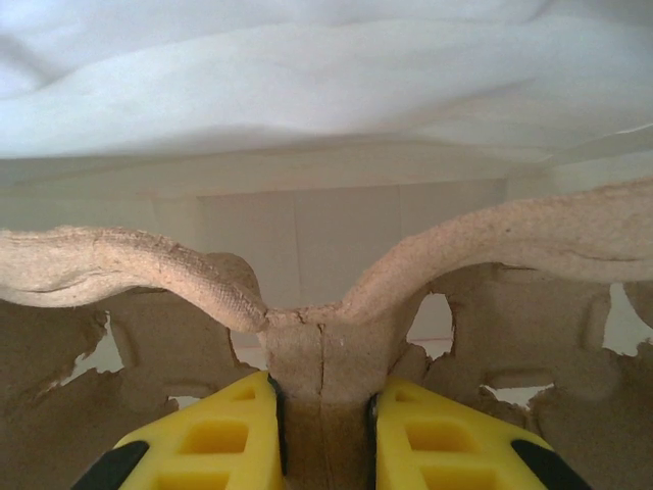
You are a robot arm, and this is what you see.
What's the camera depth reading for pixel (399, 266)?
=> 69 mm
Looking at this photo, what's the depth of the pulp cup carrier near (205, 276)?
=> 73 mm
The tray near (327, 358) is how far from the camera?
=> 77 mm
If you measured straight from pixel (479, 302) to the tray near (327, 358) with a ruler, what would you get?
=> 45 mm
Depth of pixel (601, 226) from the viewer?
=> 66 mm
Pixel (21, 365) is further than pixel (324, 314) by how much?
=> 37 mm
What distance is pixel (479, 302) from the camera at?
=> 100 mm
